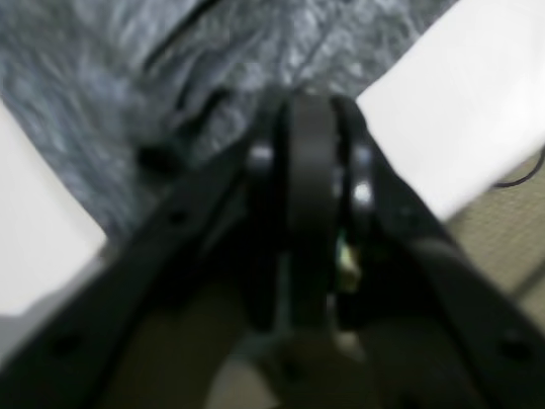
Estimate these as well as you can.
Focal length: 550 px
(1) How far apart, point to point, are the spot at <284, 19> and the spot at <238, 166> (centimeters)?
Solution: Looks like 5 centimeters.
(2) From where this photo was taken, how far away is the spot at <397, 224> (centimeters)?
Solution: I'd say 8 centimeters.
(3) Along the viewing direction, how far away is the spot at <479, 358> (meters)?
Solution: Approximately 0.06 meters.
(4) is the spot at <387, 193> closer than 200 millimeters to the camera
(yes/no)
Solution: Yes
